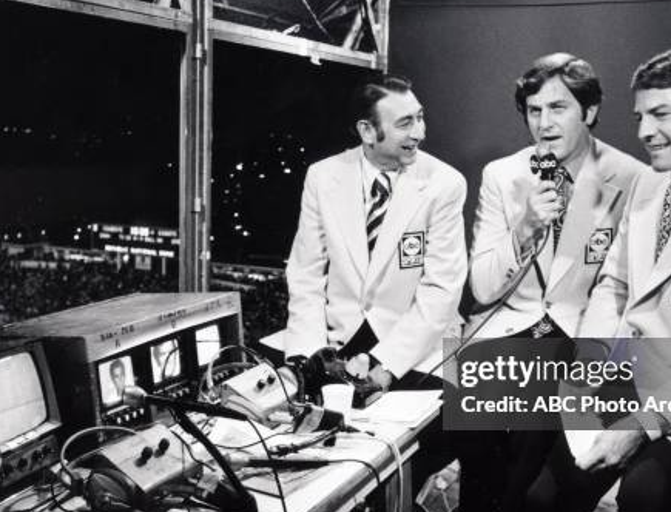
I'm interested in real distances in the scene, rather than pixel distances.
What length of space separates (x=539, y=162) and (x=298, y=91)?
129 cm

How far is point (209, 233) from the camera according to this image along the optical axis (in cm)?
281

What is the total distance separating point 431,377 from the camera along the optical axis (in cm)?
285

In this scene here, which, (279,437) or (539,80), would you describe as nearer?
(279,437)

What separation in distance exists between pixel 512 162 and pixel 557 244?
0.51m

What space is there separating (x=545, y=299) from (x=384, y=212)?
78 cm

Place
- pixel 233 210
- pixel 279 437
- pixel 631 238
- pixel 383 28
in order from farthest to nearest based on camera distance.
1. pixel 383 28
2. pixel 233 210
3. pixel 631 238
4. pixel 279 437

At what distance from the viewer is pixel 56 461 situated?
174 centimetres

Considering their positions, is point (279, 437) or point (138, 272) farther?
point (138, 272)

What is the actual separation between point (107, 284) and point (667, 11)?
104 inches

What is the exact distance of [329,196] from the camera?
2.98 m

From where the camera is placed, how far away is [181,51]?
270 cm

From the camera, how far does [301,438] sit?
77.6 inches

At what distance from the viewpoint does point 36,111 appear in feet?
8.71

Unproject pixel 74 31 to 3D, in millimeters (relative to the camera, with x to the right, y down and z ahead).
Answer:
(-938, -808, 2591)

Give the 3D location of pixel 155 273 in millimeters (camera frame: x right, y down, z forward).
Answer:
(-717, 71, 2842)

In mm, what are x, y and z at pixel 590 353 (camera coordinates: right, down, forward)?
(1005, 387, 2760)

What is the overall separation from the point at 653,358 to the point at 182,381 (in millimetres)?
1590

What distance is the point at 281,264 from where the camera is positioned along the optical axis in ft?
11.6

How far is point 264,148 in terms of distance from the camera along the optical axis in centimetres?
347

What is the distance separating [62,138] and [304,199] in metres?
1.00

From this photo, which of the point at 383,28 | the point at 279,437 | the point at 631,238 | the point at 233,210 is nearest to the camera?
the point at 279,437

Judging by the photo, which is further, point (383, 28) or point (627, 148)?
point (383, 28)
